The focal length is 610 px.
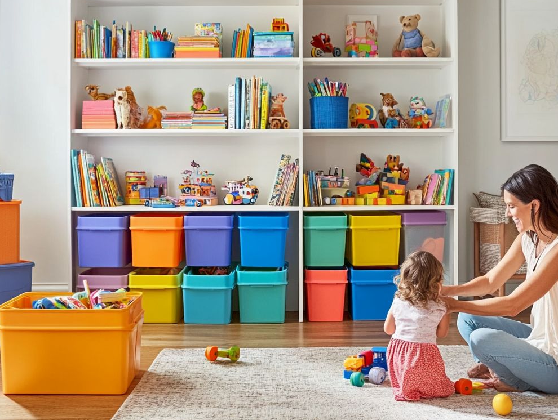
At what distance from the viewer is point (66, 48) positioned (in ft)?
12.4

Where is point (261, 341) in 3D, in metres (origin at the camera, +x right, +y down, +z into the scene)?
(-0.09, 0.66, 3.10)

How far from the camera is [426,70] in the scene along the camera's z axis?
152 inches

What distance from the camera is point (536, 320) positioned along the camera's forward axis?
2299 millimetres

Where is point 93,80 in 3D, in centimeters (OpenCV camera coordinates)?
(-118, -83, 388)

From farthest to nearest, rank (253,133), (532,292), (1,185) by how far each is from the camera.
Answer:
(253,133) → (1,185) → (532,292)

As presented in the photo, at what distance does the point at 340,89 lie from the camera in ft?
11.8

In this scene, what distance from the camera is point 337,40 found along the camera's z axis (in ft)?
12.6

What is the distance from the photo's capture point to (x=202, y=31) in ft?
11.9

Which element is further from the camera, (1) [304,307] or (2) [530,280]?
(1) [304,307]

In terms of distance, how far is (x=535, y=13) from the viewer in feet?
12.6

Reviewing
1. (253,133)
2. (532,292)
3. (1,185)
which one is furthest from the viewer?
(253,133)

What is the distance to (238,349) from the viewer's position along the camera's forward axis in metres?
2.73

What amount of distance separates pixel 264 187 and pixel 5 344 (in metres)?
1.96

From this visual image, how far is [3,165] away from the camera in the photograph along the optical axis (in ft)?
12.8

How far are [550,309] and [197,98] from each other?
2.34 metres

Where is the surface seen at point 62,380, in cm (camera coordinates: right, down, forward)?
(-82, 64, 233)

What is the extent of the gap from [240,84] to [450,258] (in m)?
1.61

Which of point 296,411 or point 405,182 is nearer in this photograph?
point 296,411

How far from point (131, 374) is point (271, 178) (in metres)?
1.77

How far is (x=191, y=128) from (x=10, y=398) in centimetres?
182

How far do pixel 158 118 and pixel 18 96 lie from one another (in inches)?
36.9

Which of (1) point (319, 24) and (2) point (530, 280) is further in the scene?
(1) point (319, 24)
